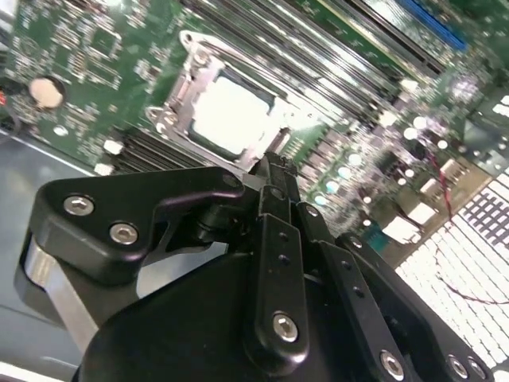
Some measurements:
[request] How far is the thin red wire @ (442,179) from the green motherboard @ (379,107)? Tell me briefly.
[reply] Looks like 75 mm.
